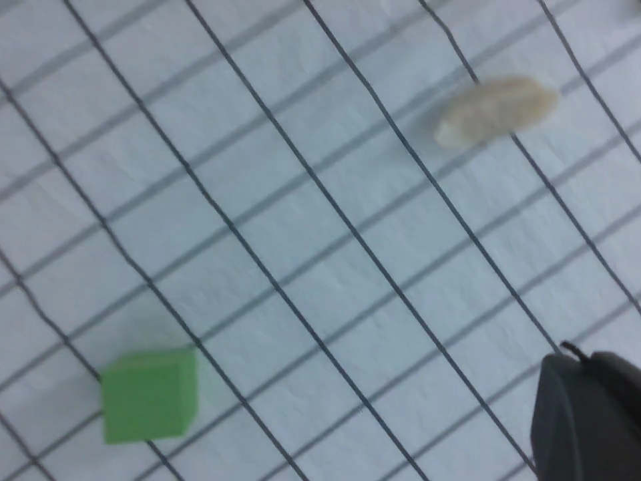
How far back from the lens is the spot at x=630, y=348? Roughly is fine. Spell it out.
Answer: Thirty-two centimetres.
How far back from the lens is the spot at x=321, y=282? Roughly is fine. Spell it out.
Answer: Thirty-one centimetres.
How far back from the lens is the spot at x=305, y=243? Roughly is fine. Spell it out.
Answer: Thirty-one centimetres.
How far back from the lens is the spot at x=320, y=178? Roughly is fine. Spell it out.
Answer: Thirty-one centimetres.
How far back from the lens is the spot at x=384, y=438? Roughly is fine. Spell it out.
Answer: Thirty-one centimetres.
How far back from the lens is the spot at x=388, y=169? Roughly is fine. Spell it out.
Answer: Thirty-one centimetres.
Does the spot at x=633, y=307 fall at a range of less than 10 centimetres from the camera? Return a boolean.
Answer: False
